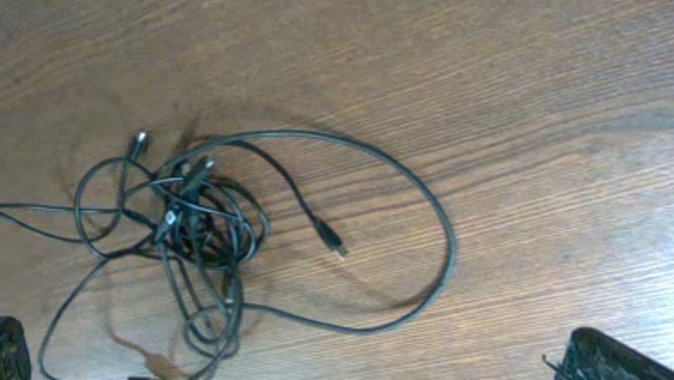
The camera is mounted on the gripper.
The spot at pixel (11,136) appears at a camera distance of 42.6 cm.
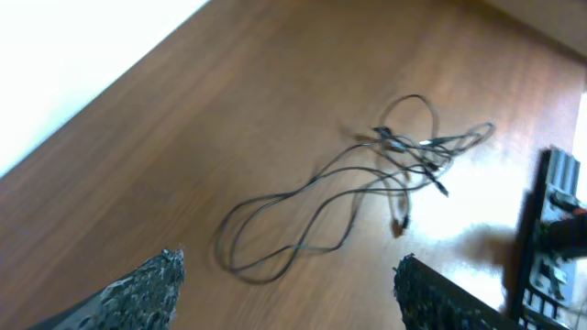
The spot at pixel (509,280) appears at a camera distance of 47.7 cm.
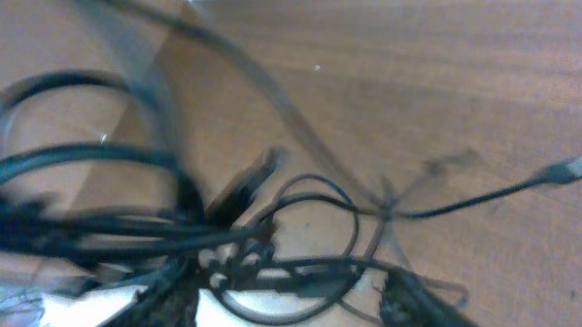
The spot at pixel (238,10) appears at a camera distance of 68.2 cm.
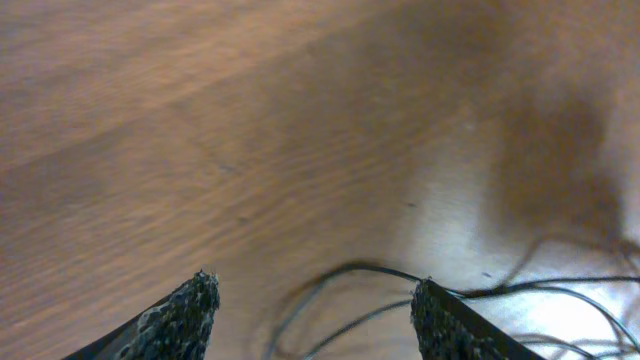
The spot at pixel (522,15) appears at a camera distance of 25.3 cm.
